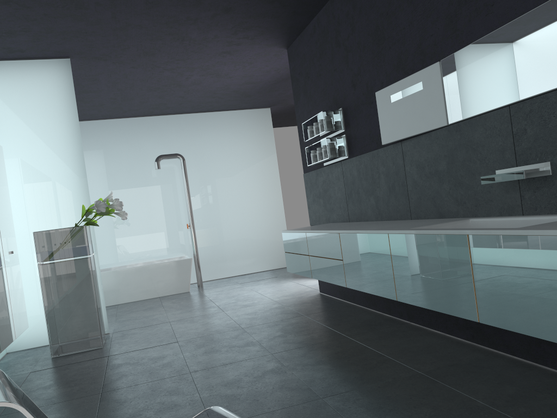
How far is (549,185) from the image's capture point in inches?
124

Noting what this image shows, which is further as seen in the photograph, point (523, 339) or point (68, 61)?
point (68, 61)

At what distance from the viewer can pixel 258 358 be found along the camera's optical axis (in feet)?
14.8

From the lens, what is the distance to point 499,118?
348 cm

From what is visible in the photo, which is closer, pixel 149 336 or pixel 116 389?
pixel 116 389

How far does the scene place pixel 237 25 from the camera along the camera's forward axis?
20.4 feet

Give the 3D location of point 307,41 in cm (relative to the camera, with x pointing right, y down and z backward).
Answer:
(39, -245, -664)

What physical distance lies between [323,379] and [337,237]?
56.5 inches

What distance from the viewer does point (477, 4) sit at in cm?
355

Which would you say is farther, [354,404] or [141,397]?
[141,397]

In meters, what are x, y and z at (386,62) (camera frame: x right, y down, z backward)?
(1.08, -1.56, -4.82)

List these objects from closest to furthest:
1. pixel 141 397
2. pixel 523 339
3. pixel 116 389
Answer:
pixel 523 339, pixel 141 397, pixel 116 389

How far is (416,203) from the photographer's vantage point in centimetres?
462

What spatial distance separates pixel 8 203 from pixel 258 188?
6.13 meters

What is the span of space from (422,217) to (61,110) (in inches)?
193

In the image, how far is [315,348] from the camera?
4.60 meters

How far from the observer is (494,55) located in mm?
3415

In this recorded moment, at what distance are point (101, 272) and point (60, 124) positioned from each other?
3.48 meters

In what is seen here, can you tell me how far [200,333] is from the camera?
5850 mm

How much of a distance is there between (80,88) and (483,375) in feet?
24.0

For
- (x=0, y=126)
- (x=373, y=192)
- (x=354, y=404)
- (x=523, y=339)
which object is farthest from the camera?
(x=0, y=126)

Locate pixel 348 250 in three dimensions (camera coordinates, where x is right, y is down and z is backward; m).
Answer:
(0.65, 0.29, -4.51)

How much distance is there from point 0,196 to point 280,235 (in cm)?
675
